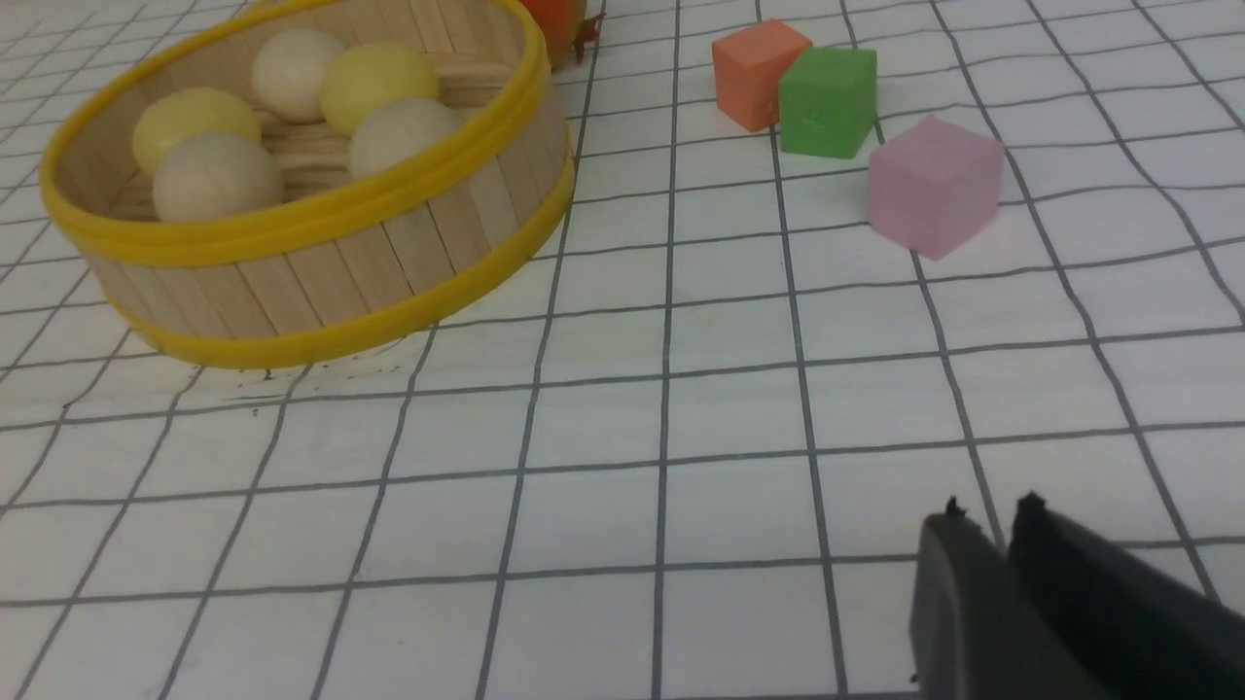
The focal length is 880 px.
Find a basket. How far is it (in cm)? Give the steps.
Pixel: (322, 253)
Edge pixels: (67, 239), (563, 115)
Span in pixels = √((563 - 67)² + (239 - 115)²) = 511 px
Actual span ≈ 20.1 cm
Depth = focal length · actual span / span in pixels = 880 · 20.1 / 511 = 34.6 cm
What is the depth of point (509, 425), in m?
0.308
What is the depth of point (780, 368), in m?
0.305
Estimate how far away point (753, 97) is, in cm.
40.7
